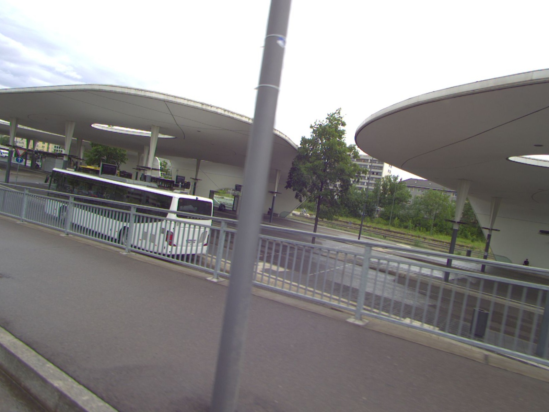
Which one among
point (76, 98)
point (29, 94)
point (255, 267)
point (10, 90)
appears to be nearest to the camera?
point (255, 267)

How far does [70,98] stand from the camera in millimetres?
21142

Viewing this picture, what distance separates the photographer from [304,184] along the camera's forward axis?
25.2 meters

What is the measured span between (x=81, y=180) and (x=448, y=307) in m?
20.8

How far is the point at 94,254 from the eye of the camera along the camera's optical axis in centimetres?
677

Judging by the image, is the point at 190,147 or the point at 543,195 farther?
the point at 190,147

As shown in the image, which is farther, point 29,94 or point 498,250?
point 498,250

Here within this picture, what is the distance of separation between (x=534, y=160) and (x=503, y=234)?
24.6m

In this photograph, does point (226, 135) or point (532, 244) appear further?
point (532, 244)

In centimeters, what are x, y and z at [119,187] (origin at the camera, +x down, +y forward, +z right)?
(-92, 1829, -809)

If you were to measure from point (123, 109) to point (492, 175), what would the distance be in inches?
847

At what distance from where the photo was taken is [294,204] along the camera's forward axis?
53202 millimetres

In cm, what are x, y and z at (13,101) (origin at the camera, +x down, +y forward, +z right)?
(-745, 2675, -1941)

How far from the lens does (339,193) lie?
27.3m

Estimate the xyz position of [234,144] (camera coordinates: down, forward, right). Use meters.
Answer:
(-4.23, 24.57, -2.79)

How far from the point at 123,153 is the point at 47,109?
3879cm

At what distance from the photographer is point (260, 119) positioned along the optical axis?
2059mm

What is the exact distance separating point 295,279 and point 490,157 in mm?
10190

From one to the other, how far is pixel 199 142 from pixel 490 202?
1183 inches

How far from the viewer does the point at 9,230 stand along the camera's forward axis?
339 inches

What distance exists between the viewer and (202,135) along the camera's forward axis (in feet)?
74.7

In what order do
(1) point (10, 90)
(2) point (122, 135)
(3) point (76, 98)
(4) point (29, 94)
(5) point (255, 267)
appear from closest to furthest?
(5) point (255, 267) → (3) point (76, 98) → (4) point (29, 94) → (1) point (10, 90) → (2) point (122, 135)

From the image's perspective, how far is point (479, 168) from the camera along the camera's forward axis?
1803 cm
